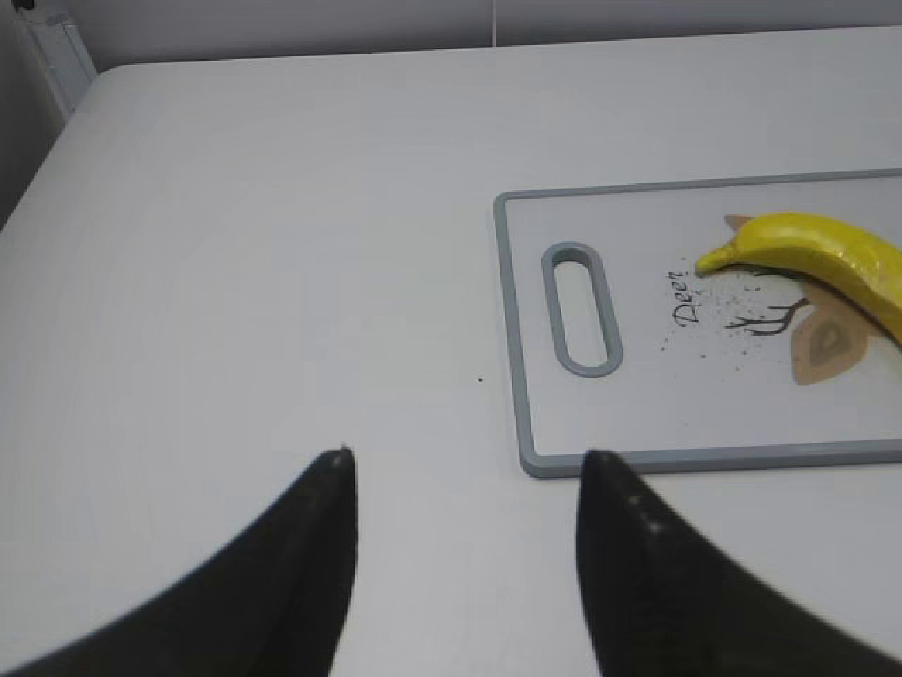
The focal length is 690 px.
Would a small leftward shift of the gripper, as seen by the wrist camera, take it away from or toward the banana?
away from
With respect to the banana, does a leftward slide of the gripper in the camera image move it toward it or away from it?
away from it
